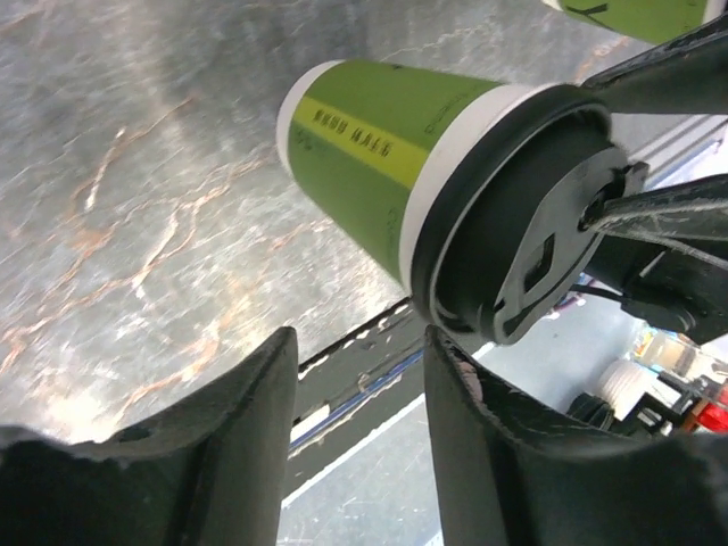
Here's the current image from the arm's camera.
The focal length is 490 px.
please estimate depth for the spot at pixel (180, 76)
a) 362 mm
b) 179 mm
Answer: b
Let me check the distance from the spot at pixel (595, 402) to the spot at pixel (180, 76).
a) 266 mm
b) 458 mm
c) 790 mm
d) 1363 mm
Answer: c
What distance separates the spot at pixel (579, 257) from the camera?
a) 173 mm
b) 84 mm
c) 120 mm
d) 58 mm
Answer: a
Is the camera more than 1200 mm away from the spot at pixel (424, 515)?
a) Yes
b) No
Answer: b
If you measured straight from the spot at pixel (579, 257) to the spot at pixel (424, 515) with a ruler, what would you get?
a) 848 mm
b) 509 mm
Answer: b
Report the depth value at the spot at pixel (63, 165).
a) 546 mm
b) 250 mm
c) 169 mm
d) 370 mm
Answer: c
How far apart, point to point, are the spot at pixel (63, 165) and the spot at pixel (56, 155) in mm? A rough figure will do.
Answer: 4 mm
